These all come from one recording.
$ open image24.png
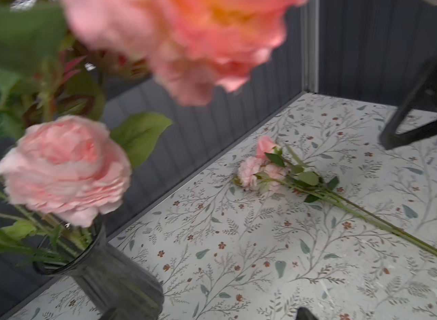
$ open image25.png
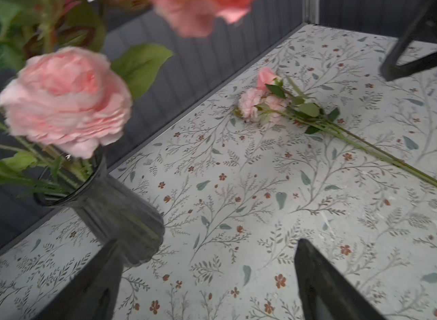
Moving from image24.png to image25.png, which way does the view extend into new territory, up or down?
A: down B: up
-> A
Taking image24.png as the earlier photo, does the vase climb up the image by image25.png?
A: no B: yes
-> B
